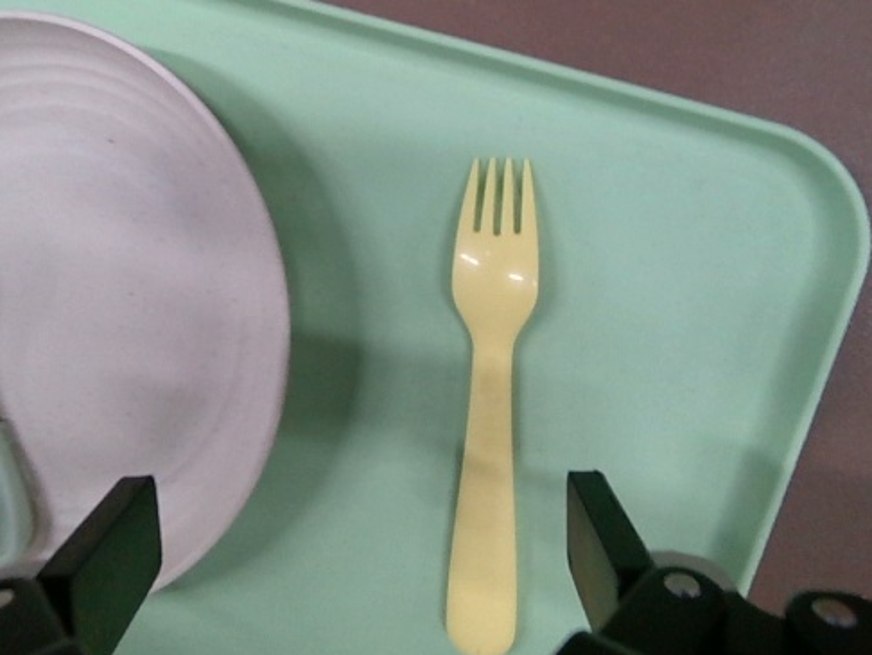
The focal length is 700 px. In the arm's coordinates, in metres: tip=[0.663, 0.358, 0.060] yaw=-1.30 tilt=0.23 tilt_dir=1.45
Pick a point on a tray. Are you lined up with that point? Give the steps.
Tray: pixel (706, 230)
Where the gripper would land: (414, 413)
Offset right in the image ≈ 0.088 m
Offset up in the image ≈ 0.058 m
Image right, in the arm's axes = (cos(yaw), sin(yaw)) = (cos(-1.30), sin(-1.30)) = (0.267, -0.964)
Image up, in the arm's axes = (-sin(yaw), cos(yaw)) = (0.964, 0.267)
Move = offset right · image right + offset up · image up = 0.088 · (0.267, -0.964) + 0.058 · (0.964, 0.267) = (0.079, -0.069) m
Goal = tip + move = (0.663, 0.358) + (0.079, -0.069) = (0.742, 0.289) m
Distance to move = √(0.079² + (-0.069)²) = 0.105 m
Lined up (within 0.02 m)? 0.105 ≥ 0.02, so no
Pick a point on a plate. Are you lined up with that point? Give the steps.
Plate: pixel (104, 261)
Where the gripper would land: (414, 413)
Offset right in the image ≈ -0.108 m
Offset up in the image ≈ 0.049 m
Image right, in the arm's axes = (cos(yaw), sin(yaw)) = (cos(-1.30), sin(-1.30)) = (0.267, -0.964)
Image up, in the arm's axes = (-sin(yaw), cos(yaw)) = (0.964, 0.267)
Move = offset right · image right + offset up · image up = -0.108 · (0.267, -0.964) + 0.049 · (0.964, 0.267) = (0.018, 0.117) m
Goal = tip + move = (0.663, 0.358) + (0.018, 0.117) = (0.681, 0.475) m
Distance to move = √(0.018² + 0.117²) = 0.118 m
Lined up (within 0.02 m)? 0.118 ≥ 0.02, so no
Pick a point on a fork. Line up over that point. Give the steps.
Fork: pixel (496, 248)
Where the gripper would land: (414, 413)
Offset right in the image ≈ 0.026 m
Offset up in the image ≈ 0.053 m
Image right, in the arm's axes = (cos(yaw), sin(yaw)) = (cos(-1.30), sin(-1.30)) = (0.267, -0.964)
Image up, in the arm's axes = (-sin(yaw), cos(yaw)) = (0.964, 0.267)
Move = offset right · image right + offset up · image up = 0.026 · (0.267, -0.964) + 0.053 · (0.964, 0.267) = (0.058, -0.011) m
Goal = tip + move = (0.663, 0.358) + (0.058, -0.011) = (0.721, 0.347) m
Distance to move = √(0.058² + (-0.011)²) = 0.059 m
Lined up to begin with (within 0.02 m)? 0.059 ≥ 0.02, so no
